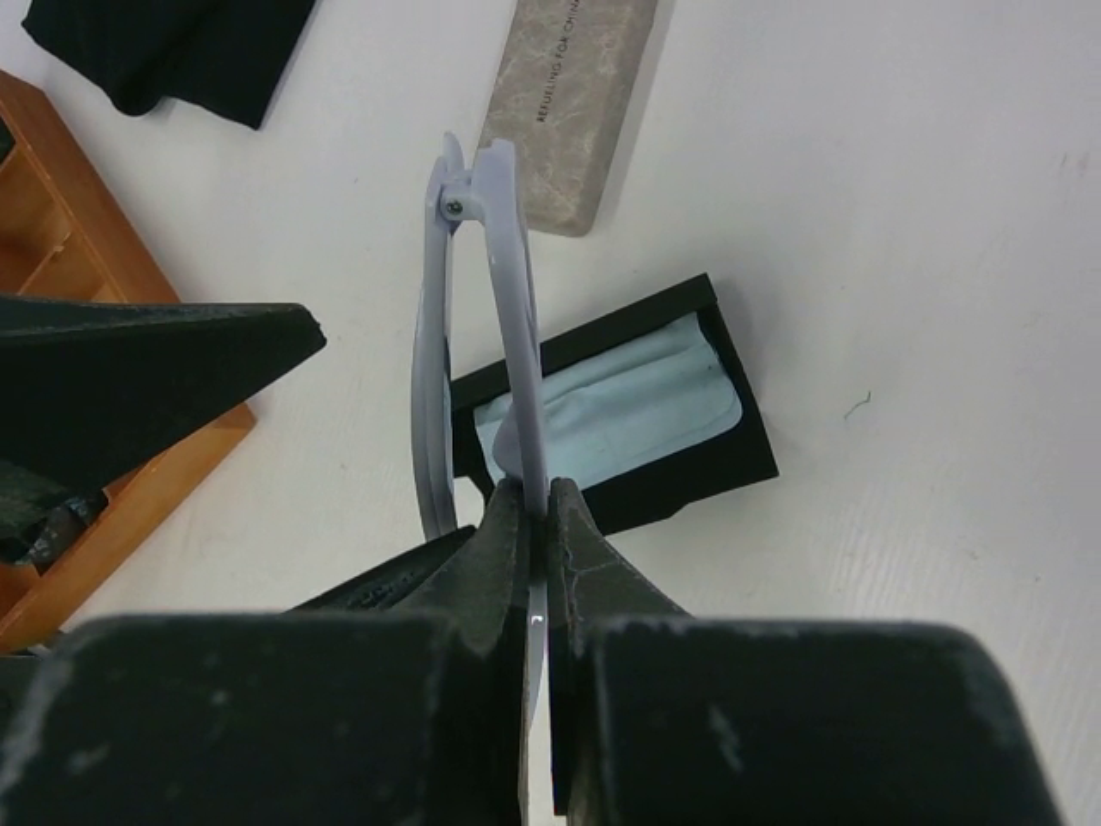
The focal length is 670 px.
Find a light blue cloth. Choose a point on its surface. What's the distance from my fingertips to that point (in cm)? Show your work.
Where the fingertips would meet: pixel (542, 491), depth ≈ 14.9 cm
Light blue cloth: pixel (651, 396), depth ≈ 34.8 cm
Ahead = object depth - fingertip depth = 34.8 - 14.9 = 19.9 cm
Right of the fingertips ≈ 5.4 cm
Down from the fingertips ≈ -2.6 cm
Total distance = √(ahead² + right² + down²) = √(19.9² + 5.4² + (-2.6)²) = 20.8 cm
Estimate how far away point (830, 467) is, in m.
0.325
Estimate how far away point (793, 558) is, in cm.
32.9
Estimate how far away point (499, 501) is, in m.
0.127
